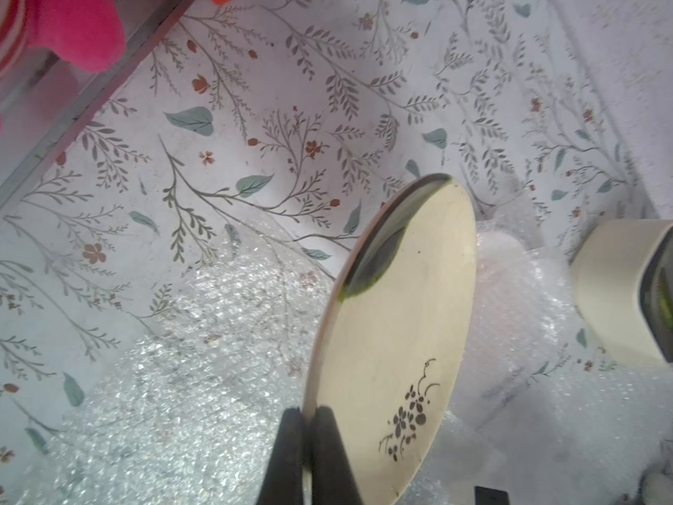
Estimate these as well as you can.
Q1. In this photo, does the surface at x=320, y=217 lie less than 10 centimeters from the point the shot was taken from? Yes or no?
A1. no

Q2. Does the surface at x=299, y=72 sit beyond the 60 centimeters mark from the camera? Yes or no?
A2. no

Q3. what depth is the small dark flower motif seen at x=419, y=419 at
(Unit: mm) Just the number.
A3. 179

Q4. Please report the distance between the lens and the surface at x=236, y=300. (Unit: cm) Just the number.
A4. 23.5

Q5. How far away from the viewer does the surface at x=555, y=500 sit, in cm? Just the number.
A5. 42.0

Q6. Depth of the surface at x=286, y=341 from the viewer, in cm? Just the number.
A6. 25.4

